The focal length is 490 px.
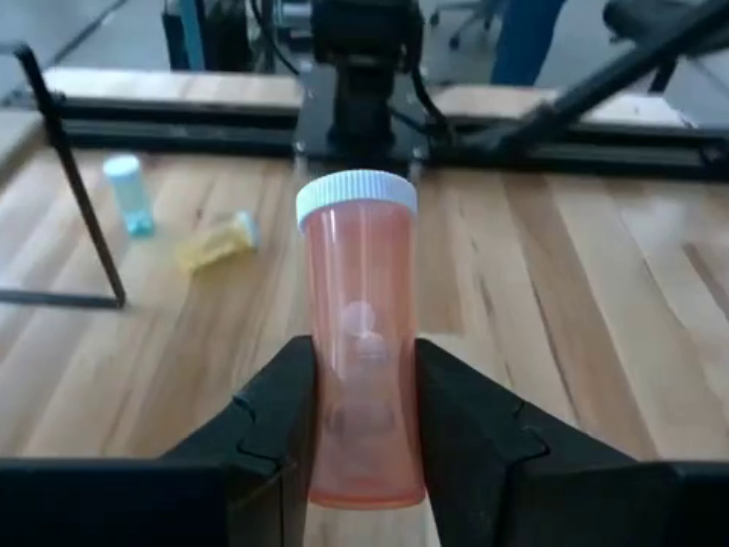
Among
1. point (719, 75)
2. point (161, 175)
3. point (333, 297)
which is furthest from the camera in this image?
point (719, 75)

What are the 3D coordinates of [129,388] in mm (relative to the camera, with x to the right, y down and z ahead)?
(-143, 70, 288)

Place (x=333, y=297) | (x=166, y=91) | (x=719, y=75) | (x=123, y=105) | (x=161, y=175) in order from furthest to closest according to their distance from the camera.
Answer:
(x=719, y=75), (x=166, y=91), (x=123, y=105), (x=161, y=175), (x=333, y=297)

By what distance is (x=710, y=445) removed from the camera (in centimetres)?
29.1

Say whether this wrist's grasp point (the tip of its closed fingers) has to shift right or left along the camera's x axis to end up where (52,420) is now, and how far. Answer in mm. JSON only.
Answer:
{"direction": "left", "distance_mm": 182}

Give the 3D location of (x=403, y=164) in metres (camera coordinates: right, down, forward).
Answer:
(0.034, -0.100, 0.457)

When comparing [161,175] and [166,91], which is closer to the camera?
[161,175]

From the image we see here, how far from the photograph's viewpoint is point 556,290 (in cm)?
37.2

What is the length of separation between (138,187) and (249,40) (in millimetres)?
2027

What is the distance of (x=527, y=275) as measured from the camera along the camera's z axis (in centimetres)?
38.2

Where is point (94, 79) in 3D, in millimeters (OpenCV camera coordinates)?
(-328, -236, 572)

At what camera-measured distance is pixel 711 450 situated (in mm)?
289

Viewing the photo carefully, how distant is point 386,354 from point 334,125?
0.401m

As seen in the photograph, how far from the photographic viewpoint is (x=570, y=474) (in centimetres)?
5.2

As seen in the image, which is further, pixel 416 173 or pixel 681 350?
pixel 416 173

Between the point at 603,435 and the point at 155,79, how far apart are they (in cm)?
58.6

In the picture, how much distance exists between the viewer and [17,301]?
32.9 cm

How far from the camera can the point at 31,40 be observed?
266.0 centimetres

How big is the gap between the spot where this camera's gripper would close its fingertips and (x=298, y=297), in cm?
24.7

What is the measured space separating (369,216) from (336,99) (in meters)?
0.379

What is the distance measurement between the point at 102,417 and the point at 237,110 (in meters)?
0.340

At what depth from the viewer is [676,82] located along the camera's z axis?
8.431 feet

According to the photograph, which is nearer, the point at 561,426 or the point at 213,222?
the point at 561,426

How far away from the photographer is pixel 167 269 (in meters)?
0.361

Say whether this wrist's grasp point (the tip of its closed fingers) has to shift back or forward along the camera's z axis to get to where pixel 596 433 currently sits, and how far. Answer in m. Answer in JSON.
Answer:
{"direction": "forward", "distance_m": 0.181}

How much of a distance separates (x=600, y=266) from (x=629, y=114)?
0.848 feet

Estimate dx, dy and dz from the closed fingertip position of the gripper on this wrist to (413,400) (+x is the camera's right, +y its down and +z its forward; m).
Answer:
(0.008, 0.005, -0.014)
